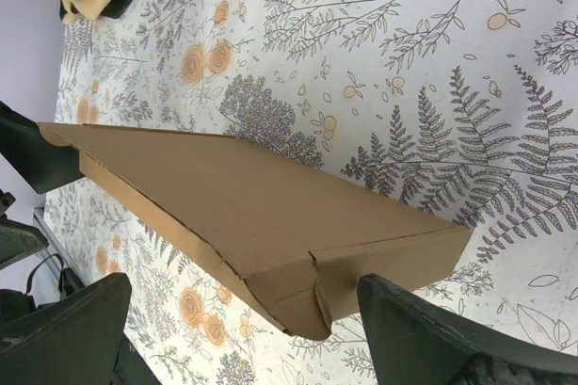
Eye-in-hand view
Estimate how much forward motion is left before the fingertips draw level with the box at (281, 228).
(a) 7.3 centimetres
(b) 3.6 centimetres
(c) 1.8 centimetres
c
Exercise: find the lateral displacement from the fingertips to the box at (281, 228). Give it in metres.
Right: 0.014 metres
